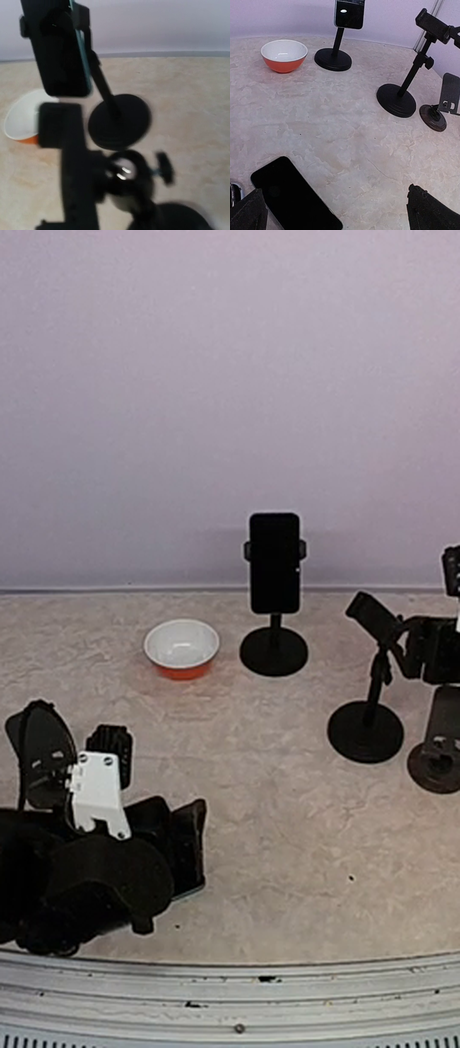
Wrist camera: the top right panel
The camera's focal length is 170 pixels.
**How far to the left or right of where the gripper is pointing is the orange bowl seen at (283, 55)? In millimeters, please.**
Roughly 135 mm left.

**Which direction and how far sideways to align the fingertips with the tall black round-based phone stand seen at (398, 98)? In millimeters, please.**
About 165 mm right, I think.

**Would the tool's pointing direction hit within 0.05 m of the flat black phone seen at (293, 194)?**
No

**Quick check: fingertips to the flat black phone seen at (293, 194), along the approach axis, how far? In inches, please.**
It's 3.4 in.

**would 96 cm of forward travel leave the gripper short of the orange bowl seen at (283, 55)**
No

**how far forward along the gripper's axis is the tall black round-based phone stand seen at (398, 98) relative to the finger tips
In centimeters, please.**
That'd be 32.5 cm.

